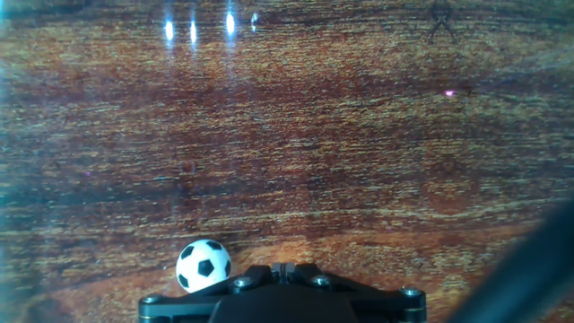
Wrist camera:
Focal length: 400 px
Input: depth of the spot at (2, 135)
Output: ~10.8 inches
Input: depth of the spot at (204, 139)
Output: ~11.5 inches
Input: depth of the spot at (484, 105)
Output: ~12.6 inches
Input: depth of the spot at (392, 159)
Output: ~12.2 inches
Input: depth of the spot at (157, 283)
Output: ~11.2 inches
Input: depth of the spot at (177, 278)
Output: ~11.3 inches
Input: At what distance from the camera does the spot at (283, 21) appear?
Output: ~11.9 inches
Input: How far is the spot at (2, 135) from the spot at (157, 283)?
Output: ~5.7 inches
